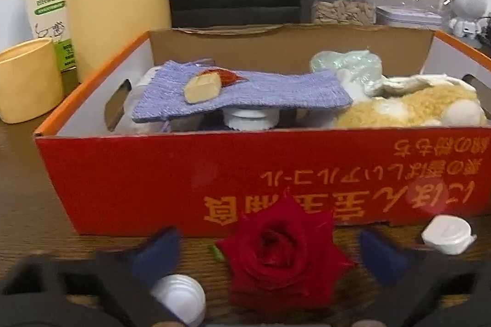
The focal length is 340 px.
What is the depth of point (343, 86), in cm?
23.5
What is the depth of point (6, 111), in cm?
30.8
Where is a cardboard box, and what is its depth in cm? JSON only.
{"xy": [194, 182], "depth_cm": 15.9}
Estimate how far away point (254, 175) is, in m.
0.16
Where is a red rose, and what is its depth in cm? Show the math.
Position in the image: (285, 260)
Edge pixels: (230, 267), (333, 243)
Size in pixels = √((333 − 230)² + (267 − 243)²) = 106 px
True size ≈ 4.7 cm
Distance from the camera = focal length × true size / size in pixels = 340 × 4.7 / 106 = 15.1 cm
